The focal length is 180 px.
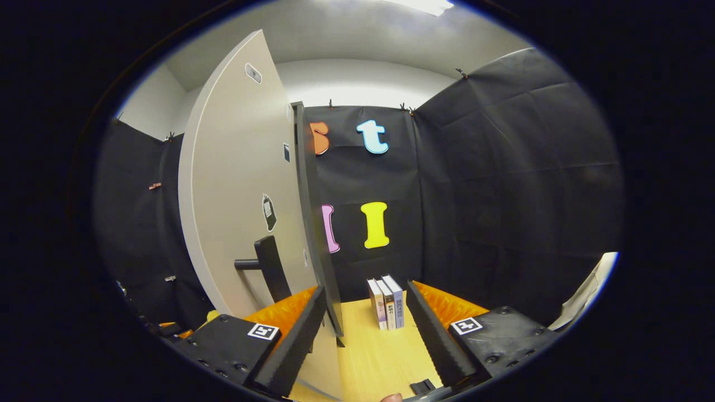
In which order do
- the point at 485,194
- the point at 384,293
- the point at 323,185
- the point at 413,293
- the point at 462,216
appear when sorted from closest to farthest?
the point at 413,293 → the point at 384,293 → the point at 485,194 → the point at 462,216 → the point at 323,185

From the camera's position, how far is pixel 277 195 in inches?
11.81

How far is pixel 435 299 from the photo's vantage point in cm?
10.3

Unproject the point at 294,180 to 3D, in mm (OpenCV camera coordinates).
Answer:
(-156, -70, 415)

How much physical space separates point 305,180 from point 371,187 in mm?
736

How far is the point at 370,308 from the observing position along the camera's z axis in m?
0.73

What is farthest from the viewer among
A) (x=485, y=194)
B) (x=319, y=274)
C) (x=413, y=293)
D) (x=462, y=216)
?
(x=462, y=216)

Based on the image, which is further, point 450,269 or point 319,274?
point 450,269

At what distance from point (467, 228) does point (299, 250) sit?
2.799 ft

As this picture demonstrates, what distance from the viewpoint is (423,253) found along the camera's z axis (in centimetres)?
120.0

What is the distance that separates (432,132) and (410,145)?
22.8 centimetres

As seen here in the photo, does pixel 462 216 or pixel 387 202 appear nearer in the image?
pixel 462 216

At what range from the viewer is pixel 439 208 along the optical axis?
106.1 cm

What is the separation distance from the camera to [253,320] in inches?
2.99

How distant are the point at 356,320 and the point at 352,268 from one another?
1.518 feet

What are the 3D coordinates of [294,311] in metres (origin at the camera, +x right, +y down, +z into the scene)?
(-0.043, 0.081, 0.096)

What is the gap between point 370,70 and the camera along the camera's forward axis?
48.31 inches

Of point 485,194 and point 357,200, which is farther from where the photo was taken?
point 357,200

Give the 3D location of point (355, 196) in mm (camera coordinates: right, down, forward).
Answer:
(-18, -61, 1110)

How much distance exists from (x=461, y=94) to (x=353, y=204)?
1.00m

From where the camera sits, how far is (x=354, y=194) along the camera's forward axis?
1109mm

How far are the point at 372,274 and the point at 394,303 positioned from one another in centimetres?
56.7

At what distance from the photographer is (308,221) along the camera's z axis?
440 millimetres
